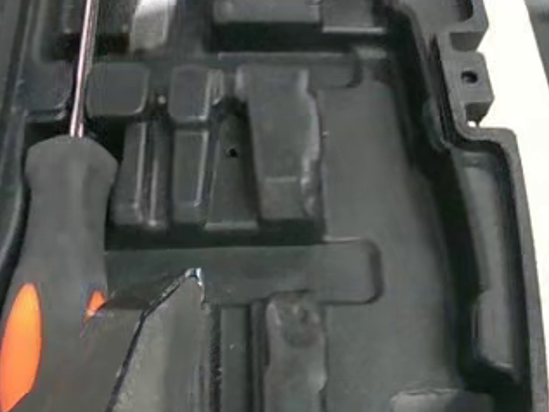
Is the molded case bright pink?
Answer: No, the molded case is black.
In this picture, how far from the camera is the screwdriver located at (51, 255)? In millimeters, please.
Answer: ~172 mm
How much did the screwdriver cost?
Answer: Can't tell from the photo
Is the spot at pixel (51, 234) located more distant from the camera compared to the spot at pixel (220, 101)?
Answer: No
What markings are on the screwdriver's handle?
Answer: Orange patches on black
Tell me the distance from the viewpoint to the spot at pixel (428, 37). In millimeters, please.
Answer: ~213 mm
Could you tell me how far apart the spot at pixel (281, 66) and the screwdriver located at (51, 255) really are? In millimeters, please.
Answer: ~85 mm
